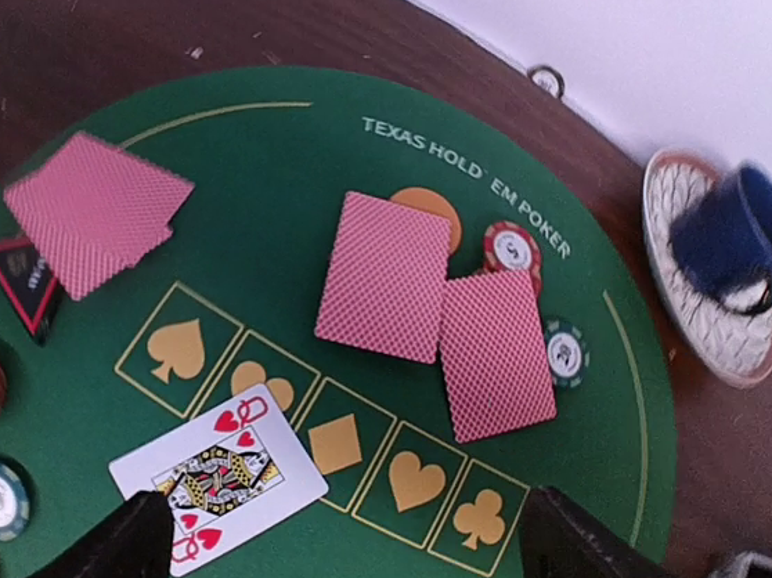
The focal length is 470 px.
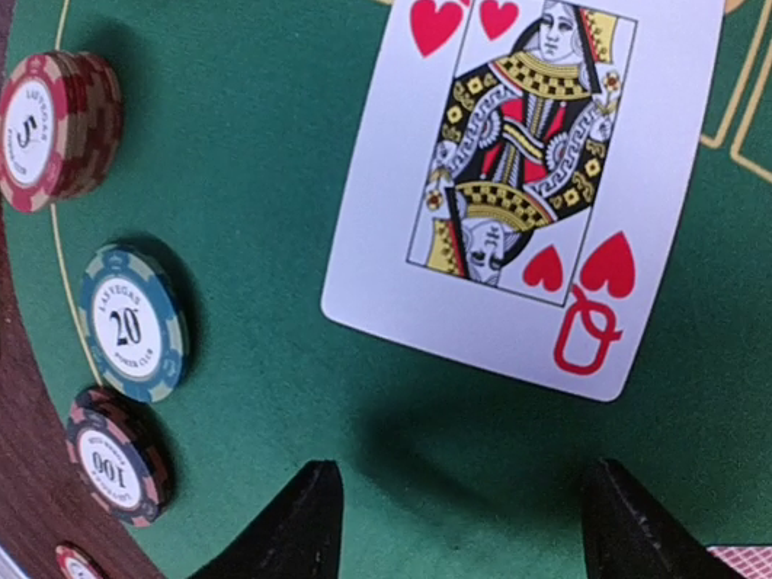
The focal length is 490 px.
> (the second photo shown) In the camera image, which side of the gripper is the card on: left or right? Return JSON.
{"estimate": "right"}
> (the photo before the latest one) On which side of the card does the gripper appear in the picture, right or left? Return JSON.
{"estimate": "right"}
